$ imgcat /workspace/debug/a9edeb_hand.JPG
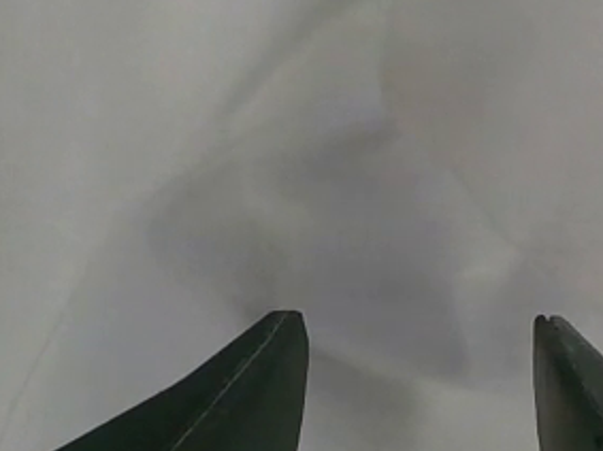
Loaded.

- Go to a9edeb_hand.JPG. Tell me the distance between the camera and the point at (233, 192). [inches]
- Its depth is about 7.4 inches.
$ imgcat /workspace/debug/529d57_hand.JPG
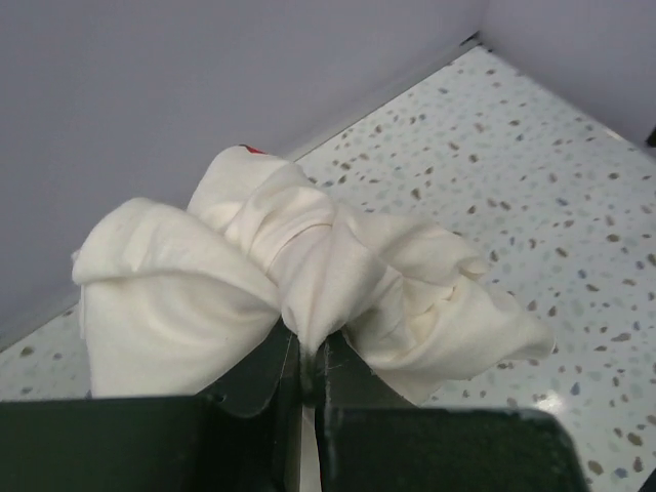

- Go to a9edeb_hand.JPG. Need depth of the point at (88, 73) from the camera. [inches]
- The point at (88, 73) sits about 7.1 inches away.
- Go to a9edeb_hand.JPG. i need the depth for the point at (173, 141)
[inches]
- I'd say 7.3 inches.
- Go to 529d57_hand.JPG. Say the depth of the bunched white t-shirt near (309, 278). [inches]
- The bunched white t-shirt near (309, 278) sits about 4.8 inches away.
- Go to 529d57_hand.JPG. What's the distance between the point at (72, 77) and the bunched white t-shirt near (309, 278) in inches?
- My estimate is 17.8 inches.
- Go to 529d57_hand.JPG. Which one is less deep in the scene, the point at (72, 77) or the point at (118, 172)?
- I'd say the point at (72, 77).
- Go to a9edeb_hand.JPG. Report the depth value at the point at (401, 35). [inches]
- I'd say 6.8 inches.
